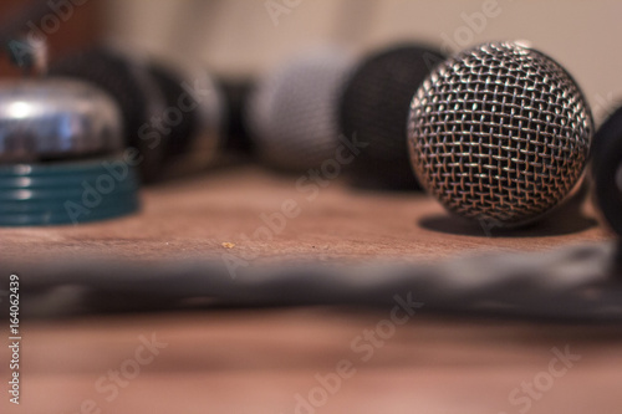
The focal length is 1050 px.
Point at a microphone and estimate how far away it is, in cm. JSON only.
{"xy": [499, 133], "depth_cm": 29.0}
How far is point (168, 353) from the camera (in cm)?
37.4
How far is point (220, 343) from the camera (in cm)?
38.4
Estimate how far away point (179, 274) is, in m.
0.276
